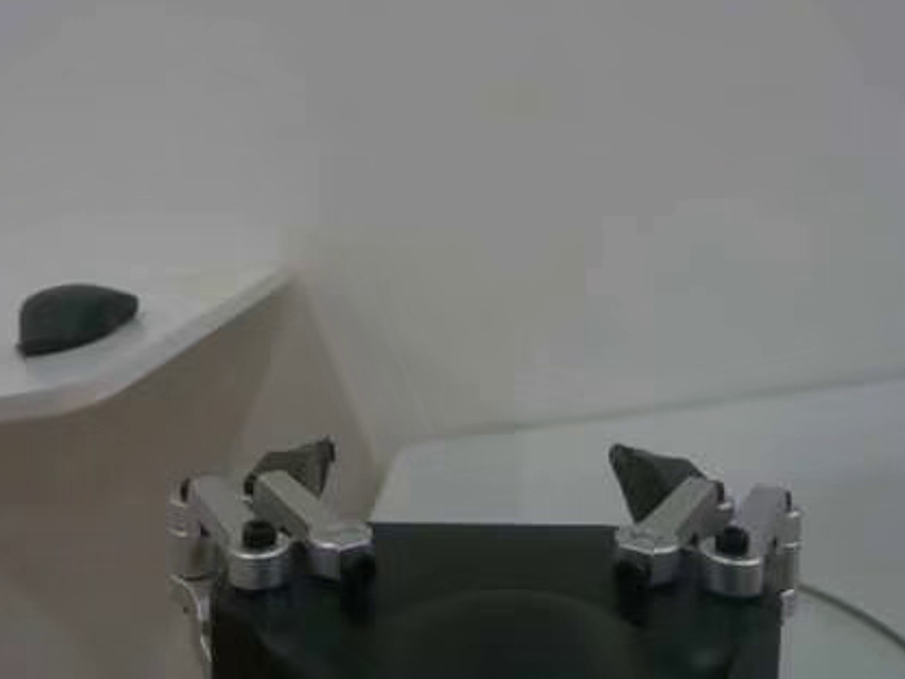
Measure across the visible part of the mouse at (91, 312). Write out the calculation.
Actual size: about 8.8 cm
Edge pixels: (20, 326), (138, 303)
Size in pixels = sqrt((138 - 20)^2 + (326 - 303)^2) = 120 px
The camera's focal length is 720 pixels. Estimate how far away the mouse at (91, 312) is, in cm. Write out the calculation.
Distance from the camera = focal length * actual size / size in pixels = 720 * 8.8 / 120 = 52.8 cm
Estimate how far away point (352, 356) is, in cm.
73.2
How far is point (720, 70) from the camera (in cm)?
64.0
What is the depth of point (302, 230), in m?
0.703
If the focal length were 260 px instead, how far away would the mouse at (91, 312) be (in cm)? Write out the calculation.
Distance from the camera = focal length * actual size / size in pixels = 260 * 8.8 / 120 = 19.1 cm
